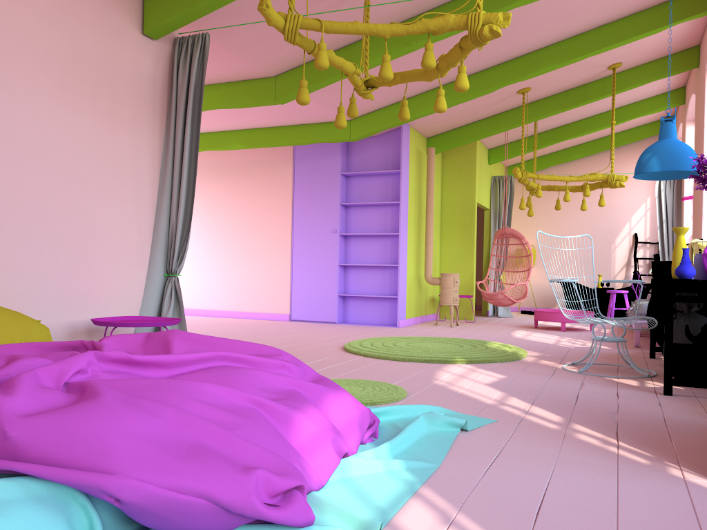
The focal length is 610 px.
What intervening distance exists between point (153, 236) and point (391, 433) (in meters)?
2.87

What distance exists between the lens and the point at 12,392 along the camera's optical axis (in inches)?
72.2

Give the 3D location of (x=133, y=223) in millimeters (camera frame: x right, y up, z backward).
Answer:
(-1725, 383, -4802)

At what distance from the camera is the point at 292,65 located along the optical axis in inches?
257

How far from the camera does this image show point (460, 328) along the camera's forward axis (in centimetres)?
928

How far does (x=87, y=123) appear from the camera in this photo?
437 centimetres

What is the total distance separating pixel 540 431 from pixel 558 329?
21.6ft

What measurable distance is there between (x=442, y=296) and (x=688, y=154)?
491 cm

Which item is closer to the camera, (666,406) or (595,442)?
(595,442)

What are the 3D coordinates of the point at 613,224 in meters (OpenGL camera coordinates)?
(5.50, 1.00, -12.95)

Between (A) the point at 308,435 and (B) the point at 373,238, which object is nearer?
(A) the point at 308,435

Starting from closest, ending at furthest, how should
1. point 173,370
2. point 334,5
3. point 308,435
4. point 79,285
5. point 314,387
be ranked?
point 308,435 → point 173,370 → point 314,387 → point 79,285 → point 334,5

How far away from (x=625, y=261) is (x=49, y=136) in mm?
11711

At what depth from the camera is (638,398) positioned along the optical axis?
4.14 m

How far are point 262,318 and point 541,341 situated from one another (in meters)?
4.51

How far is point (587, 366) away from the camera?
17.0 ft

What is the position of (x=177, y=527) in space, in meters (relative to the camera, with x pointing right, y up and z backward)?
(-0.49, -0.71, -1.70)

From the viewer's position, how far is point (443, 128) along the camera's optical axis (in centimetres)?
988

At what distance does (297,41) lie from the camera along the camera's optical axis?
13.7 feet

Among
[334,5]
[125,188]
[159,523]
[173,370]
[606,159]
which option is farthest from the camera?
[606,159]

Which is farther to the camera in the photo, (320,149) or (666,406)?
(320,149)

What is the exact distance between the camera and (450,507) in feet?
7.00

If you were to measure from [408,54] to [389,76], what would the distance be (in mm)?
3084
